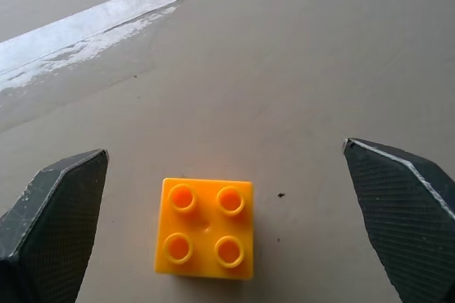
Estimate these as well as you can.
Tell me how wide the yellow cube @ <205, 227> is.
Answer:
3.2cm
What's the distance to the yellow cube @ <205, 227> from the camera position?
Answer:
10.7cm
